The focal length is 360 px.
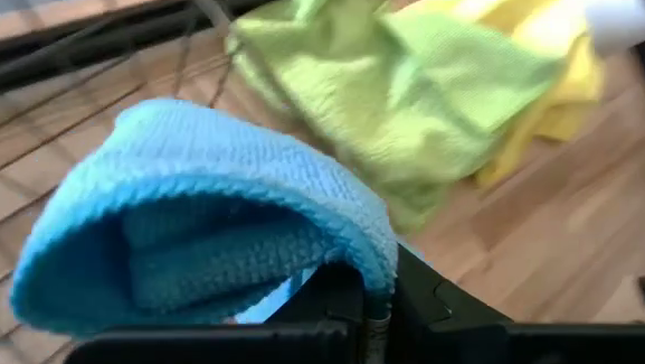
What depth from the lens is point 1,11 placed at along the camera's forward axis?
0.737 ft

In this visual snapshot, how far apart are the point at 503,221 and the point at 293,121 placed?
22.4 centimetres

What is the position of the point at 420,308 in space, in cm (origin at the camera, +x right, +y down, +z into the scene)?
(1.7, 2.2, 6.2)

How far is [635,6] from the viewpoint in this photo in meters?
0.36

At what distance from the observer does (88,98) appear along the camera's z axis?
236 millimetres

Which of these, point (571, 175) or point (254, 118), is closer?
point (254, 118)

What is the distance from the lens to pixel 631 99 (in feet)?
1.47

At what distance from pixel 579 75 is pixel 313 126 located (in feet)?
0.81

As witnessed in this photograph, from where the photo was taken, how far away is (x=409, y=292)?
0.07 metres

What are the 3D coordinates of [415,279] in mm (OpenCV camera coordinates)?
(19, 20, 73)

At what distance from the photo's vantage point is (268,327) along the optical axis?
35 mm

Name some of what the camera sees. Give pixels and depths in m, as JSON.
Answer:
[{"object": "light blue towel", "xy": [347, 258], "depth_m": 0.078}]

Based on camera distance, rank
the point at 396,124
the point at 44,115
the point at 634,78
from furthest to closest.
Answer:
the point at 634,78, the point at 396,124, the point at 44,115

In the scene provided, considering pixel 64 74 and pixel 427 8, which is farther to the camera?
pixel 427 8

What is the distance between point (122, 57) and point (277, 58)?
0.338 ft

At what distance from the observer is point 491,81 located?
27.8 centimetres

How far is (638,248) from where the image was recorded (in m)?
0.41

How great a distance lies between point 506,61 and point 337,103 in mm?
137
